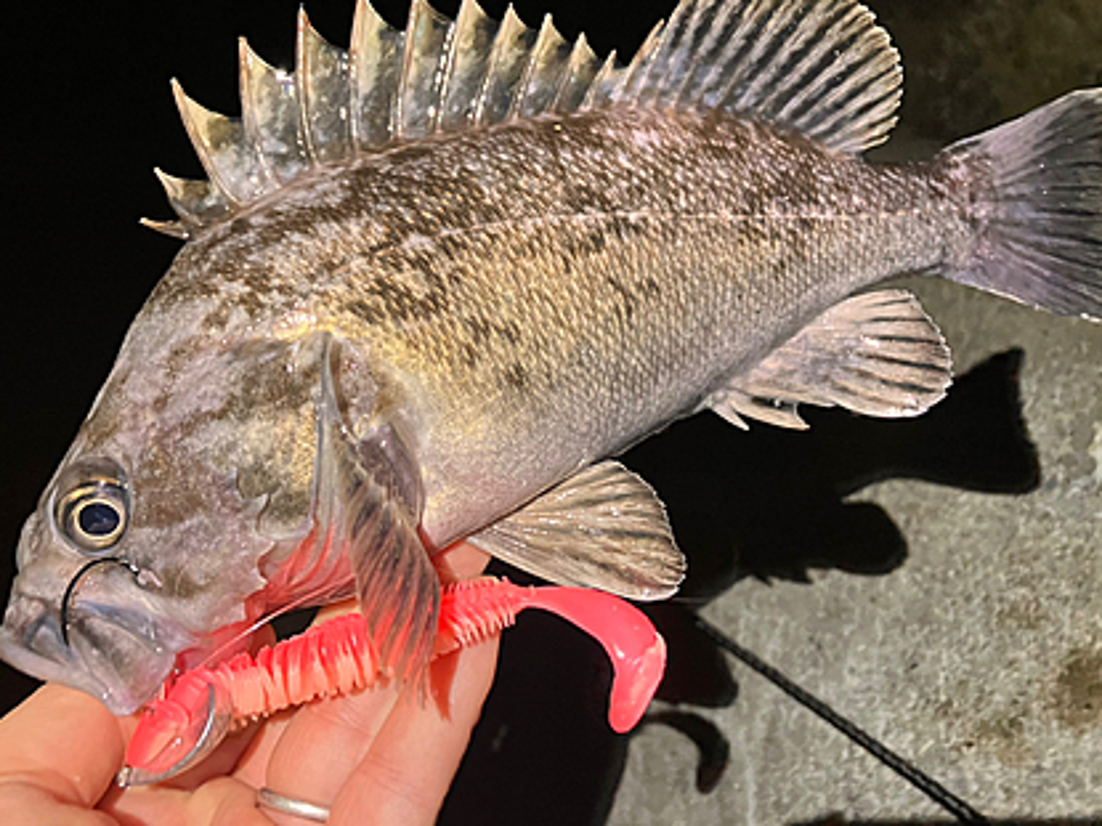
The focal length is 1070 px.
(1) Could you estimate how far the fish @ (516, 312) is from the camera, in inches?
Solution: 8.5
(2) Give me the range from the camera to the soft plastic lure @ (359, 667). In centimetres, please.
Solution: 21.4
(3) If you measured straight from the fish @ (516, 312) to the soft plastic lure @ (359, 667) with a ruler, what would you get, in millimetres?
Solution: 78
